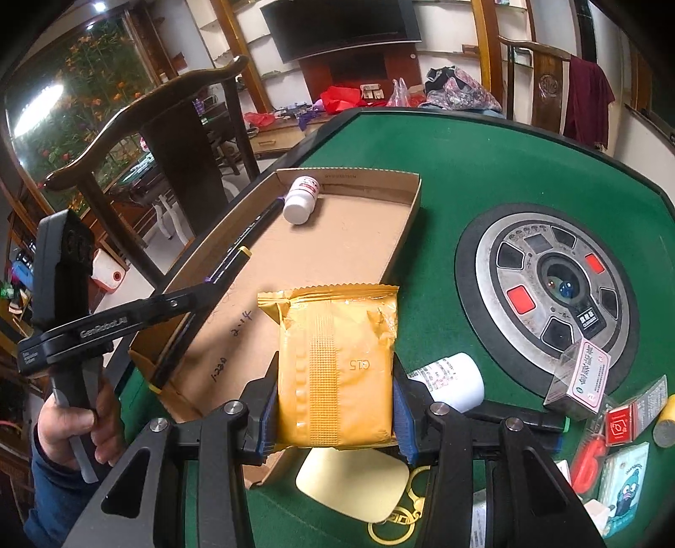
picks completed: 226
What depth does the camera see the yellow snack packet at [338, 363] at, in m? Along the camera's viewing axis, the yellow snack packet at [338, 363] is 0.095 meters out.
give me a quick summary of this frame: A gripper holds a yellow packet over a green table with a cardboard box, white bottles and small packages, while a hand holds another gripper at the left.
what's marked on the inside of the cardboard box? There is dark handwriting on the bottom of the box that looks like numbers.
At what distance from the camera does the spot at pixel [433, 418] appear, in m? The z-distance from the camera to the spot at pixel [433, 418] is 0.071 meters.
Using depth, how far is the green table at [463, 169] from the wooden chair at [168, 127], in m? The wooden chair at [168, 127] lies at a distance from the green table at [463, 169] of about 0.465 meters.
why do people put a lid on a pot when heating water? The lid traps heat and steam, so the water boils sooner.
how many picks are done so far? 226 picks
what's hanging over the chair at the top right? A dark red cloth or garment is draped over it.
